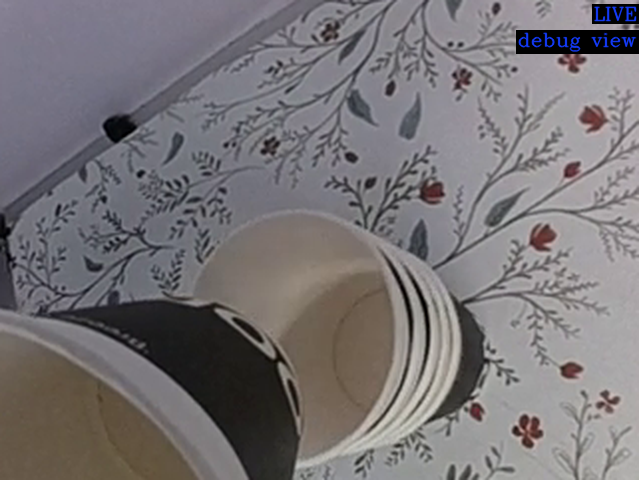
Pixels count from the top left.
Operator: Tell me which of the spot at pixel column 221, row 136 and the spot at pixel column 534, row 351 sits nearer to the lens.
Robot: Of the spot at pixel column 221, row 136 and the spot at pixel column 534, row 351, the lower depth value goes to the spot at pixel column 534, row 351.
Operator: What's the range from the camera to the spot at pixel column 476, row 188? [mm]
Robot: Along the camera's viewing axis, the spot at pixel column 476, row 188 is 390 mm out.
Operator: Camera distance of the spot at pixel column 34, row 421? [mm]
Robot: Looking through the camera, the spot at pixel column 34, row 421 is about 149 mm away.
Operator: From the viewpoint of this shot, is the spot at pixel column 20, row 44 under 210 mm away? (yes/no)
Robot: no
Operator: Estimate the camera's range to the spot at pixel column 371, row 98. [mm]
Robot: The spot at pixel column 371, row 98 is at a depth of 439 mm.
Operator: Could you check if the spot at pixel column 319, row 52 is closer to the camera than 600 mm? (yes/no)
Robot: yes
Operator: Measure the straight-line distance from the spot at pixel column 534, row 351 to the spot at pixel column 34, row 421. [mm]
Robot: The real-world distance between the spot at pixel column 534, row 351 and the spot at pixel column 34, row 421 is approximately 276 mm.
